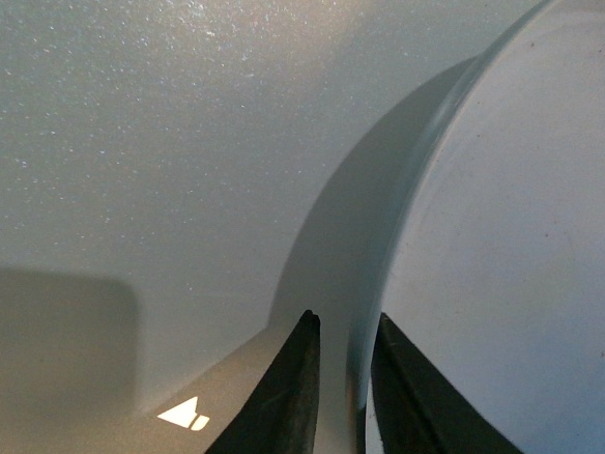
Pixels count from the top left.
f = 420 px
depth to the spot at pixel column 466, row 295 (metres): 0.122
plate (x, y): column 524, row 253
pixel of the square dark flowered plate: No square dark flowered plate visible.
